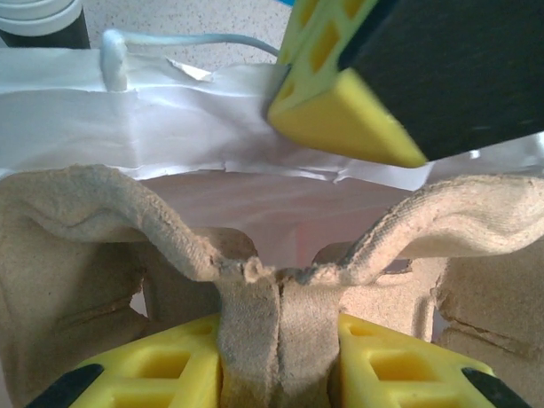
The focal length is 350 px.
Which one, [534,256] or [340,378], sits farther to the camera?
[534,256]

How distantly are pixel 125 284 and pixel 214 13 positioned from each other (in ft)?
1.536

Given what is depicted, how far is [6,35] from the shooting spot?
0.990 feet

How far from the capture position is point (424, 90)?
2.50 inches

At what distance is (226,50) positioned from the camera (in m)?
0.459

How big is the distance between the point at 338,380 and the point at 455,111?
59 millimetres

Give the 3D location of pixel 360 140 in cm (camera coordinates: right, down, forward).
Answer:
(2.0, -1.4, 7.8)

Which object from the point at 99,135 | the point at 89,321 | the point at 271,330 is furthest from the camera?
the point at 89,321

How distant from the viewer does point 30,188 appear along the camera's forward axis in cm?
7.5

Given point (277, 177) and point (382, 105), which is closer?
point (382, 105)

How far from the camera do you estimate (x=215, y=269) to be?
0.066 metres

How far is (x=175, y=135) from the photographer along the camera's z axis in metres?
0.092

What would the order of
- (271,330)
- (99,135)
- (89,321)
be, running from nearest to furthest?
(271,330), (99,135), (89,321)

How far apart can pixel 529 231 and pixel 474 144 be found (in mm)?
24

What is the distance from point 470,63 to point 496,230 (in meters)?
0.037

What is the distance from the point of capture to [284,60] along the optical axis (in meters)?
0.090

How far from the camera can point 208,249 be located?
0.217 feet

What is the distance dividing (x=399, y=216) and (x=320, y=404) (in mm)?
38

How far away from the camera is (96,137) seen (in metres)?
0.088

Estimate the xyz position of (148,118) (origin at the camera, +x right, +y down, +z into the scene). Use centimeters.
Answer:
(-3.0, -2.1, 8.5)

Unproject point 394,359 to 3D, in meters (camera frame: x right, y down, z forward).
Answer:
(0.025, 0.031, 0.069)

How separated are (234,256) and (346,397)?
0.116ft

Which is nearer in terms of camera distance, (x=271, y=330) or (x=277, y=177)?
(x=271, y=330)
